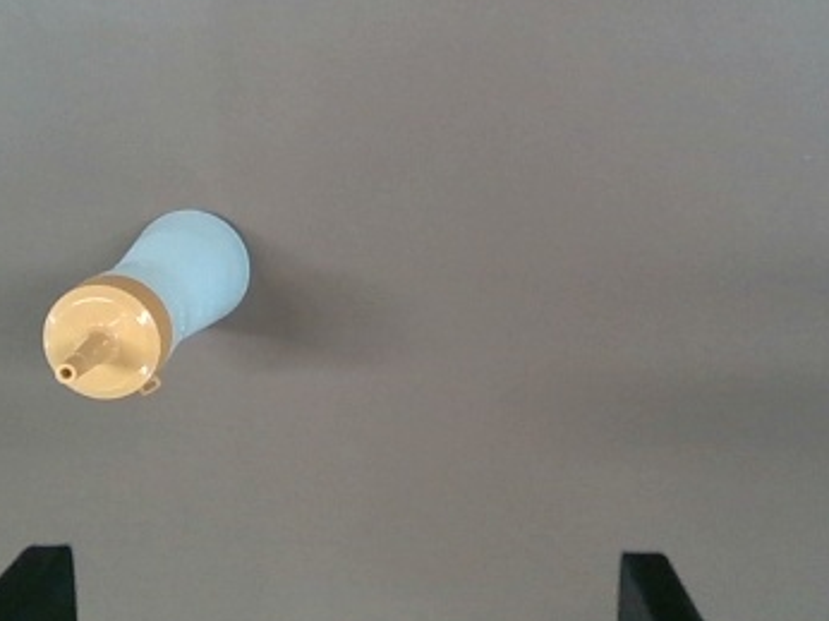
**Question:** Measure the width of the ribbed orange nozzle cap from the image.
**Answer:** 2.2 inches

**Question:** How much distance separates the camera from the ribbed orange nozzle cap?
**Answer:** 16.0 inches

